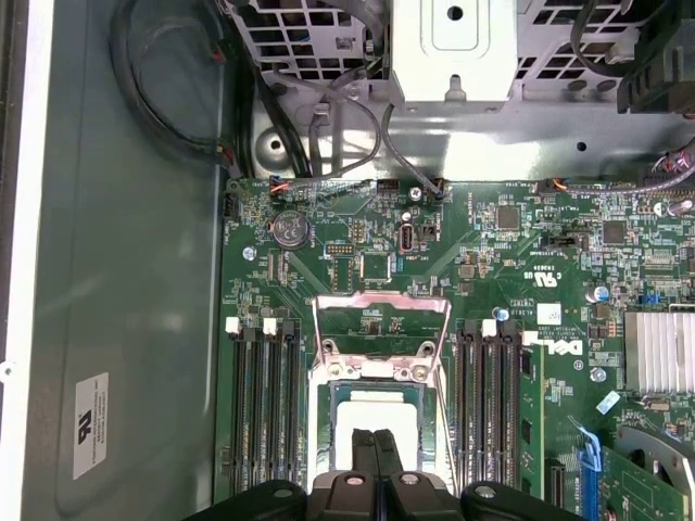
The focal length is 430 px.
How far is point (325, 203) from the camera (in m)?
0.248
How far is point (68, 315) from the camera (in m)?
0.126
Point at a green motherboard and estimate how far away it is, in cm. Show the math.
Pixel: (454, 320)
Opposite edges: (220, 338), (629, 352)
Apparent size = √((629 − 220)² + (352 − 338)²) = 409 px
True size ≈ 22.7 cm
Depth = focal length × true size ÷ apparent size = 430 × 22.7 ÷ 409 = 23.9 cm
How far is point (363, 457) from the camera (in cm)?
12.4
